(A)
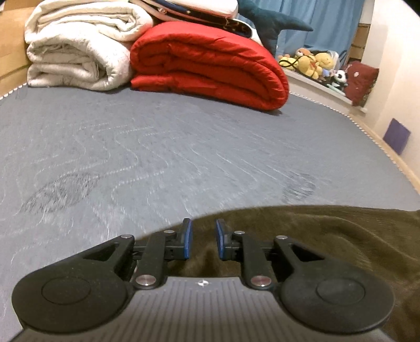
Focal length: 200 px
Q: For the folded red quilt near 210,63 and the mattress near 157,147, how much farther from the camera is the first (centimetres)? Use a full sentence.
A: The additional distance from the camera to the folded red quilt near 210,63, beyond the mattress near 157,147, is 18.4 centimeters.
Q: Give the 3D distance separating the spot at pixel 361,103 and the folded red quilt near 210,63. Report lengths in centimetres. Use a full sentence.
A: The distance separating the spot at pixel 361,103 and the folded red quilt near 210,63 is roughly 133.0 centimeters.
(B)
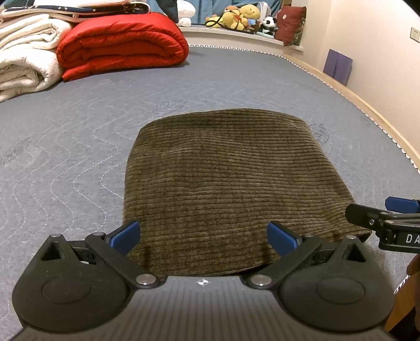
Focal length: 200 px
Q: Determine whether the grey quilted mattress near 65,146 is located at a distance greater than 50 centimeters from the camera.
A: No.
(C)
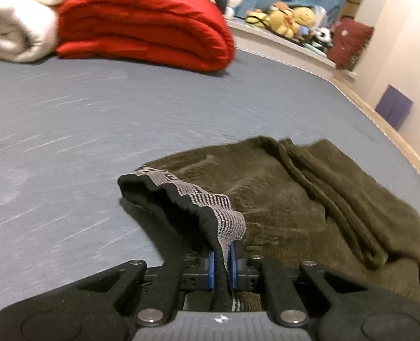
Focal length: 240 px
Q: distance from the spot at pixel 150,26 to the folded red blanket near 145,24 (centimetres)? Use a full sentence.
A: In the real scene, the spot at pixel 150,26 and the folded red blanket near 145,24 are separated by 1.6 centimeters, point to point.
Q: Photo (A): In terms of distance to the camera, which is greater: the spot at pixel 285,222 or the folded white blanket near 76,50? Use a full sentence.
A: Looking at the spot at pixel 285,222 and the folded white blanket near 76,50, the one further back is the folded white blanket near 76,50.
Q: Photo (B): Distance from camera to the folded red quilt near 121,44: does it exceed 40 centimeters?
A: Yes.
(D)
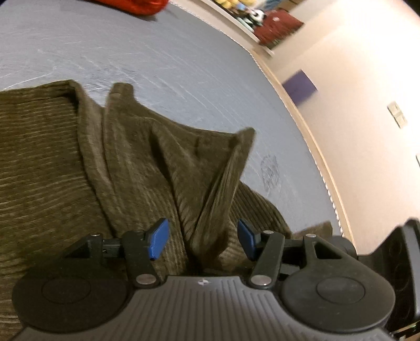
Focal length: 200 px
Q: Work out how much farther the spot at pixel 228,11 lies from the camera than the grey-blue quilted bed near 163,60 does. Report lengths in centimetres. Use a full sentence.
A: Relative to the grey-blue quilted bed near 163,60, the spot at pixel 228,11 is further back by 59.4 centimeters.
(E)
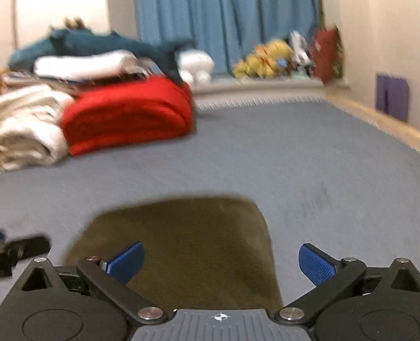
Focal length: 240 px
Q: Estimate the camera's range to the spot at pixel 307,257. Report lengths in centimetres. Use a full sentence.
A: Looking through the camera, the spot at pixel 307,257 is about 11.3 centimeters away.
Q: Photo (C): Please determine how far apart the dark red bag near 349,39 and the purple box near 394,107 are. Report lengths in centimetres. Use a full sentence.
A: The actual distance between the dark red bag near 349,39 and the purple box near 394,107 is close to 52.4 centimeters.
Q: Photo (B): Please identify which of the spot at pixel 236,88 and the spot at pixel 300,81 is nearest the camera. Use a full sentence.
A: Between the spot at pixel 236,88 and the spot at pixel 300,81, the lens is nearest to the spot at pixel 236,88.
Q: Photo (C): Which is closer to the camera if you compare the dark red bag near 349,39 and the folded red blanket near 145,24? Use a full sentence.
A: Checking the dark red bag near 349,39 against the folded red blanket near 145,24, the one with less depth is the folded red blanket.
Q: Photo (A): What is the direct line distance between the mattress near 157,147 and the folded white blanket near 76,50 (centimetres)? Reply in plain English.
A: Straight-line distance, the mattress near 157,147 to the folded white blanket near 76,50: 56.3 centimeters.
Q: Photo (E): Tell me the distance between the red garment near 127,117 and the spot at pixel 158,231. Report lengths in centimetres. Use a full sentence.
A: In the real scene, the red garment near 127,117 and the spot at pixel 158,231 are separated by 68.6 centimeters, point to point.
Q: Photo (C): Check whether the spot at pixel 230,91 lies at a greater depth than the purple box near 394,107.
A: No.
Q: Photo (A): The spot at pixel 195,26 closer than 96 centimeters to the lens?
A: Yes.
